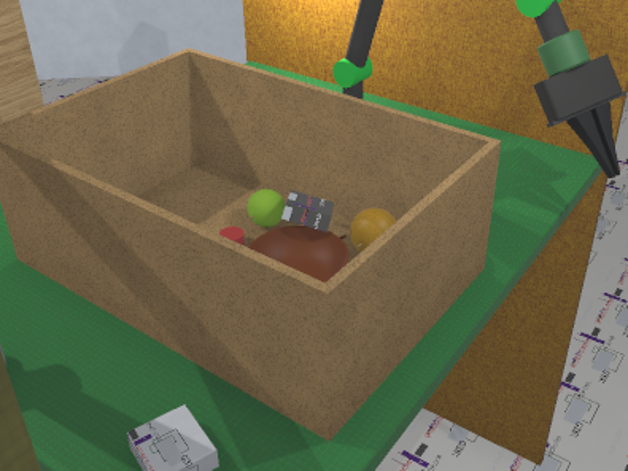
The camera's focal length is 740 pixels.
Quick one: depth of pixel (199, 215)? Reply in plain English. The camera depth at pixel (199, 215) is 1.25 m.
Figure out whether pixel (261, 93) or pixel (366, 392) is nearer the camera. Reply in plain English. Of pixel (366, 392) and pixel (261, 93), the shallower in depth is pixel (366, 392).
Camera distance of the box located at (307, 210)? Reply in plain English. The distance from the camera to the box located at (307, 210) comes out to 1.11 m.
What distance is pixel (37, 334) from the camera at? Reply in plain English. Measured from the camera, pixel (37, 334) is 1.02 m away.
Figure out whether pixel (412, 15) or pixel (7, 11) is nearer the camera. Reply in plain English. Between pixel (7, 11) and pixel (412, 15), the lens is nearest to pixel (412, 15).
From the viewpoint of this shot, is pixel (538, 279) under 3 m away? yep
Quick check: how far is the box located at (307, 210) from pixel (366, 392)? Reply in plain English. From the box located at (307, 210) to pixel (366, 392) it is 0.31 m.
